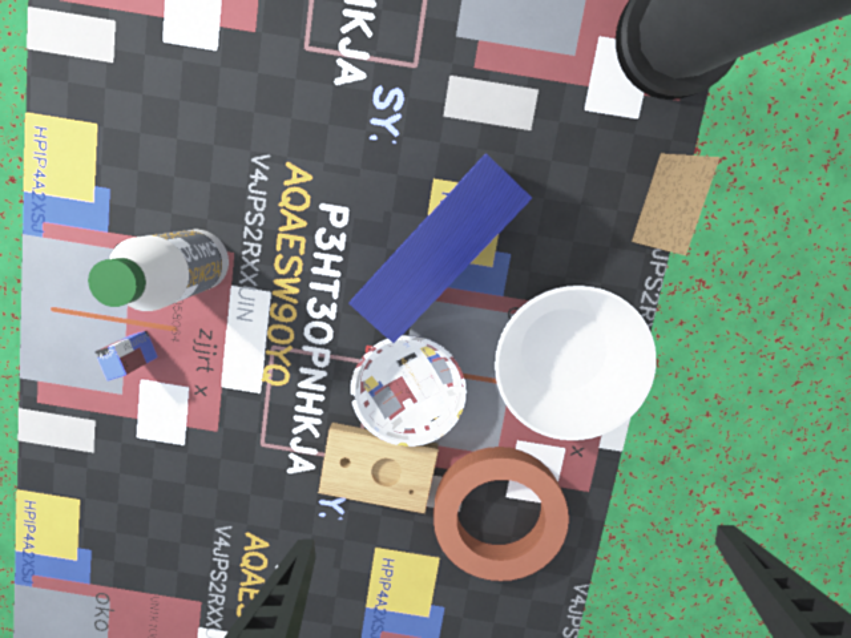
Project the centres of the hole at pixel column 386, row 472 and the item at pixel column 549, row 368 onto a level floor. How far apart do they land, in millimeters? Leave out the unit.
184
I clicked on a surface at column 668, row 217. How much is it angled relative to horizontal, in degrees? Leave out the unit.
67
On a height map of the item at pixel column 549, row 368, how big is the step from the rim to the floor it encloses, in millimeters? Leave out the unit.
45
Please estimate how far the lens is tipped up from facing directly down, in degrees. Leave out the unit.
12
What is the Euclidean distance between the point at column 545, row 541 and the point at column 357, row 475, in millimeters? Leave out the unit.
172
